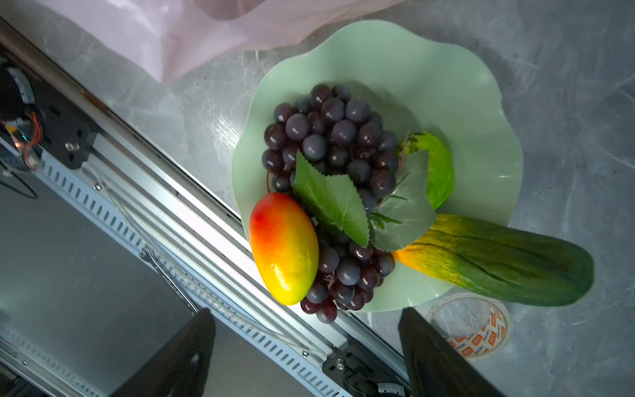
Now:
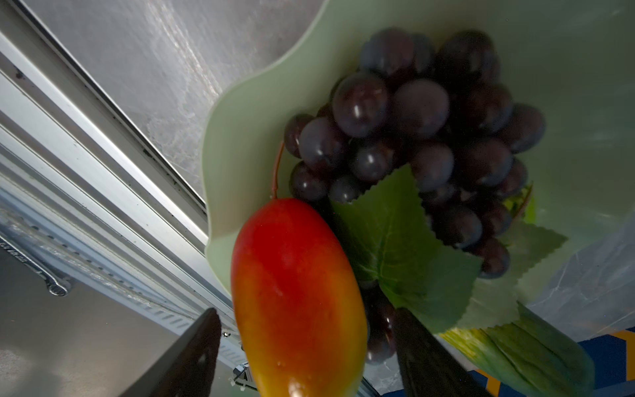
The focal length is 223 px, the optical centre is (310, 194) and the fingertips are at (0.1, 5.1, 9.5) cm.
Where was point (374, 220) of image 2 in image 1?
[305, 184]
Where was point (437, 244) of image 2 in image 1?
[323, 177]
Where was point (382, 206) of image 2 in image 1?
[303, 174]
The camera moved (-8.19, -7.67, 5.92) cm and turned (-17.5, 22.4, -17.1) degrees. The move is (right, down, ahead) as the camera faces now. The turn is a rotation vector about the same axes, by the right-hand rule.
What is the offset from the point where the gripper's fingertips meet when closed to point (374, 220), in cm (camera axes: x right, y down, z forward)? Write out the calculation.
Match in image 1: (305, 184)
Lens distortion: small
With the camera's turn undone = (305, 184) rotated by (17.5, -22.4, 17.1) degrees = (225, 93)
Shift in x = 225 - 374 = -149 px
Pixels from centre = 225 - 310 = -85 px
Depth = (focal length * move right - pixels from centre * move ahead) / shift = (223 * (-8.19) - (-85) * 5.92) / (-149) = (-1826.37 - (-503.2)) / (-149) = -1323.17 / (-149) = 8.9 cm
Right of the camera = (x - centre x) * depth / focal length = (374 - 310) * 8.9 / 223 = 2.6 cm
Down from the camera = (y - centre y) * depth / focal length = (220 - 194) * 8.9 / 223 = 1.0 cm
From the fingertips = (right, down, depth) - fingertips = (2.6, 1.0, 8.9) - (0.1, 5.1, 9.5) = (2.5, -4.1, -0.6) cm
Would closing now pinch that exact spot? no
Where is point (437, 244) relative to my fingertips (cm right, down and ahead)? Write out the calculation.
Match in image 1: (323, 177)
Lens distortion: small
With the camera's turn undone = (323, 177) rotated by (17.5, -22.4, 17.1) degrees = (248, 93)
Shift in x = 248 - 437 = -189 px
Pixels from centre = 248 - 310 = -62 px
Depth = (focal length * move right - pixels from centre * move ahead) / shift = (223 * (-8.19) - (-62) * 5.92) / (-189) = (-1826.37 - (-367.04)) / (-189) = -1459.33 / (-189) = 7.7 cm
Right of the camera = (x - centre x) * depth / focal length = (437 - 310) * 7.7 / 223 = 4.4 cm
Down from the camera = (y - centre y) * depth / focal length = (244 - 194) * 7.7 / 223 = 1.7 cm
From the fingertips = (right, down, depth) - fingertips = (4.4, 1.7, 7.7) - (0.1, 5.1, 9.5) = (4.3, -3.4, -1.8) cm
Would closing now pinch that exact spot? no
